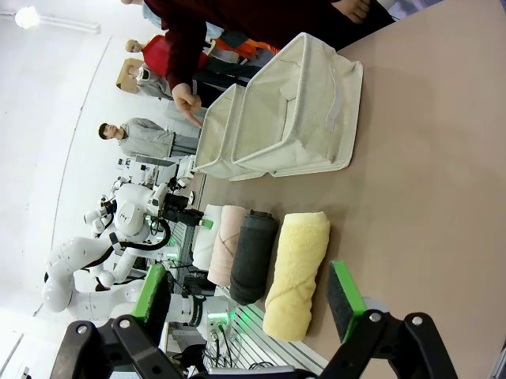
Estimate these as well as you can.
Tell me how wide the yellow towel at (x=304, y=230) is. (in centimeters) 6.5
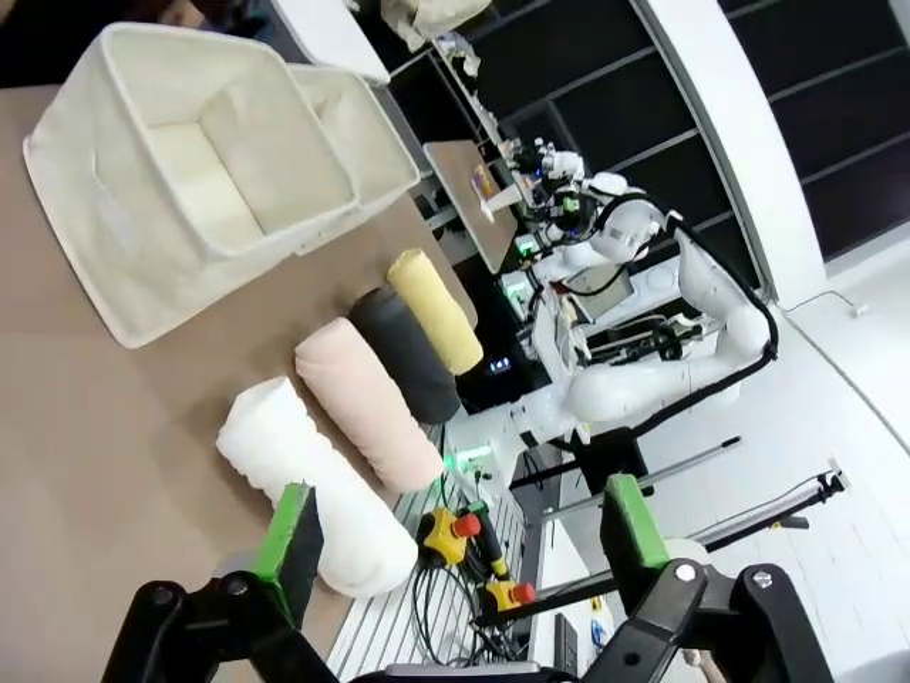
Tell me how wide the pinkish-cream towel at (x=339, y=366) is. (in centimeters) 7.6
